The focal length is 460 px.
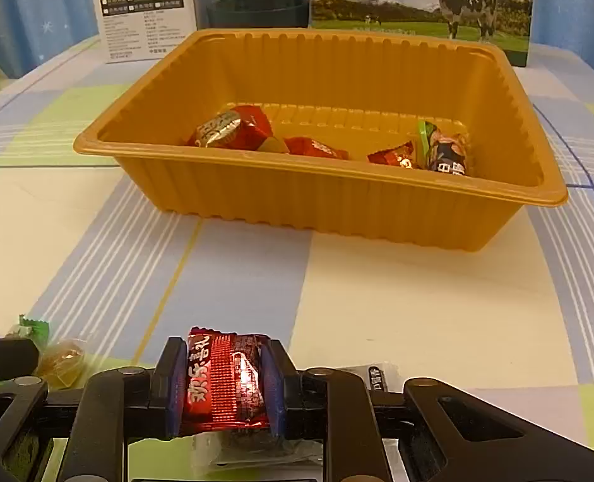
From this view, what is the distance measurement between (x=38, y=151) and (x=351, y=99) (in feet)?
0.933

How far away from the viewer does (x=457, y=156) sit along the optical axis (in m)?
0.297

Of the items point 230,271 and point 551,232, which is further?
point 551,232

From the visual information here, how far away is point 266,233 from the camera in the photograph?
28.5 cm

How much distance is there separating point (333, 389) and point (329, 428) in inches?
0.56

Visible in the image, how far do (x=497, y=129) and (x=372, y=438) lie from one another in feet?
0.942

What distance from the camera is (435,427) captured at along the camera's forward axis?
7.4 centimetres

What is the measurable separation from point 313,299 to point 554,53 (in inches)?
23.09

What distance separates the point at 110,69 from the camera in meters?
0.539

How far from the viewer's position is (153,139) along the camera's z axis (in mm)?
314

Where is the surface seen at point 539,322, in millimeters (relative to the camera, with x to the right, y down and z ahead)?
(131, 42, 227)

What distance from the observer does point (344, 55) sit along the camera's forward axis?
37.5 centimetres

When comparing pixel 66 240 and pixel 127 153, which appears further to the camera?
pixel 66 240

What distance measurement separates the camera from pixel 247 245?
0.912 feet

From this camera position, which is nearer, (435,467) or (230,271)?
(435,467)

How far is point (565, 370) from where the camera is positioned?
0.202m

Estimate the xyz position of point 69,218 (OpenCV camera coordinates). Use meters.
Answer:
(-0.157, -0.016, 0.301)
